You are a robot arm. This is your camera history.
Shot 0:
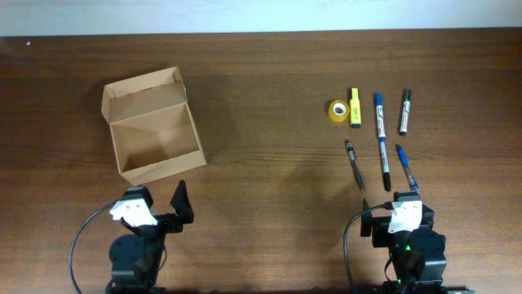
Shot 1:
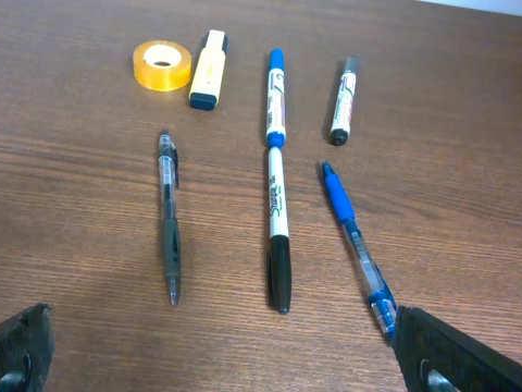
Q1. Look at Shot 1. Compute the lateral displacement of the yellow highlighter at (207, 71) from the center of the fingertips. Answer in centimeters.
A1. left 2.0 centimetres

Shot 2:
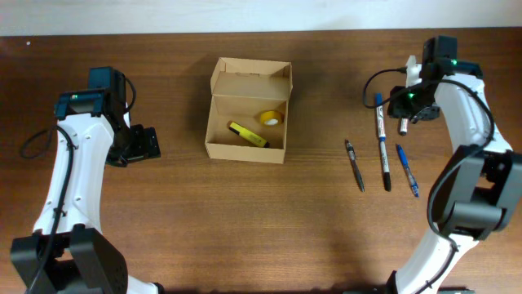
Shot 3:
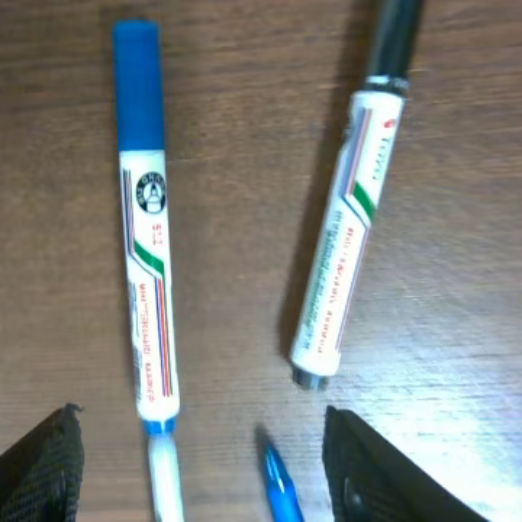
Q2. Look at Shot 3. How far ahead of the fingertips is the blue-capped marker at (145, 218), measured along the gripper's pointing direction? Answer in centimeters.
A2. 7.3 centimetres

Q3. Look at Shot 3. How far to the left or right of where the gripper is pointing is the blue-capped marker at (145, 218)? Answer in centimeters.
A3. left 2.0 centimetres

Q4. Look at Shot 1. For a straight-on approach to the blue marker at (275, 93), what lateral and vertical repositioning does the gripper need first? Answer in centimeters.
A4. right 4.3 centimetres / up 2.2 centimetres

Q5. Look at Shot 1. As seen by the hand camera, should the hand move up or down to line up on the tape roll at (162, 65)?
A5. up

